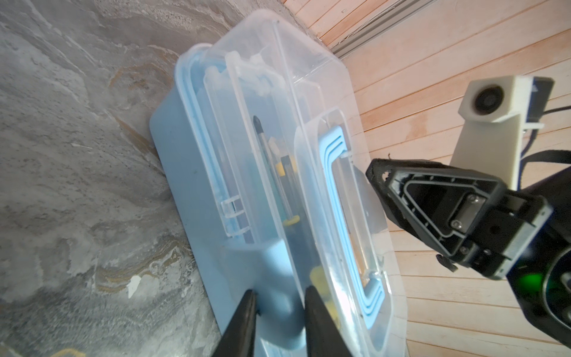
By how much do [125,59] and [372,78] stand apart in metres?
0.680

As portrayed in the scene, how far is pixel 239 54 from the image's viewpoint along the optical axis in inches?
4.07

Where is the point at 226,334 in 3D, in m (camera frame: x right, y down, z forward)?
(-0.018, 0.047, 0.067)

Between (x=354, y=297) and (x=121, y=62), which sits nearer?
(x=354, y=297)

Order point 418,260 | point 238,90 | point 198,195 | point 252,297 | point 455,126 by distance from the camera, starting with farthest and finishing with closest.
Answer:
point 418,260
point 455,126
point 198,195
point 238,90
point 252,297

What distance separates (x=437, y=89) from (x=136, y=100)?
2.325 feet

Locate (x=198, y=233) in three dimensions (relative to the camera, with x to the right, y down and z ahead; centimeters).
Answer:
(-6.1, 3.5, 15.3)

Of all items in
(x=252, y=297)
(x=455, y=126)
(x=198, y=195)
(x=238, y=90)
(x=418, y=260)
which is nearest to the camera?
(x=252, y=297)

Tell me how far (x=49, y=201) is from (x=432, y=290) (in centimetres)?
85.8

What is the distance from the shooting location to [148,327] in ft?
0.462

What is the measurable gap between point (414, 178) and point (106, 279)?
0.226 meters

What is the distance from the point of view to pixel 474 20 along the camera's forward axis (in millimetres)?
500

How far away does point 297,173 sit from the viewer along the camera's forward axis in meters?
0.106

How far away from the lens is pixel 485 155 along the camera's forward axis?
0.170 meters

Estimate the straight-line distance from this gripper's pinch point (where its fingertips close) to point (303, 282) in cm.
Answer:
3.2

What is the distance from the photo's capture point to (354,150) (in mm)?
165

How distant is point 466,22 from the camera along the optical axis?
1.668 ft

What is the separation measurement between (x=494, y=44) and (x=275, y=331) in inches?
30.00

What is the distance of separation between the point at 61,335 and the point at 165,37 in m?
0.224

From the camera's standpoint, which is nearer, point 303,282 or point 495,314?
point 303,282

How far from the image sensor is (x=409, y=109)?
60.0cm

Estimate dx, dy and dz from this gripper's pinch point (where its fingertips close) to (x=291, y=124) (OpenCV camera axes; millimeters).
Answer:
(6, -79, 6)

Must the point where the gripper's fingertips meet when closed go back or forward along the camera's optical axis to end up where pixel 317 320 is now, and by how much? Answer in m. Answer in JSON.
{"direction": "back", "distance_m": 0.022}

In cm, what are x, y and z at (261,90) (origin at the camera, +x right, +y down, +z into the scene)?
(-0.9, -4.5, 10.2)

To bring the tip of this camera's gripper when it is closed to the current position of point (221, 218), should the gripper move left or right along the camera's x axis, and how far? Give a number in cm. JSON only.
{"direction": "left", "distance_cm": 3.3}

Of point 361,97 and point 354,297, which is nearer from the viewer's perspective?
point 354,297

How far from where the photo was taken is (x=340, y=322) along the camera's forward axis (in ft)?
0.359
